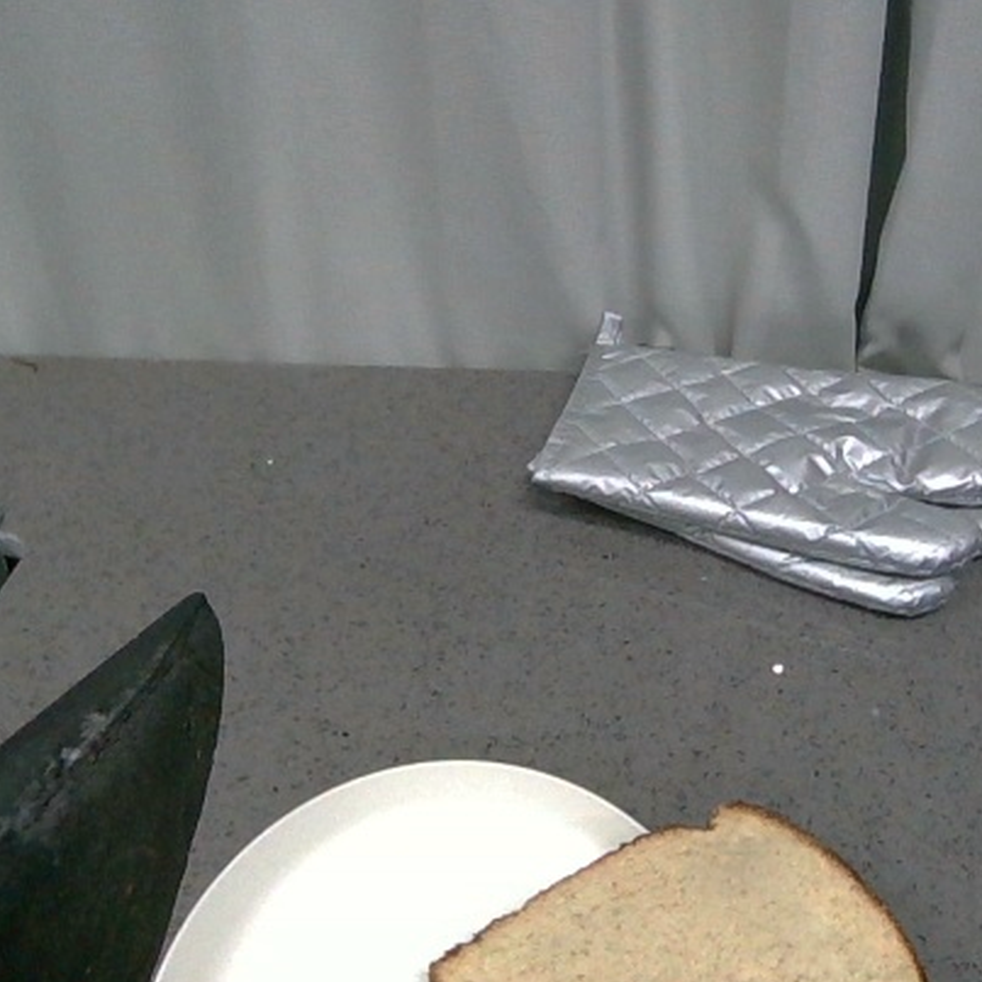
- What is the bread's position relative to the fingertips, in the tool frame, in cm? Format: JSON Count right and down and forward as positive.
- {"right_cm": 5.9, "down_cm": 22.3, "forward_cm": 11.5}
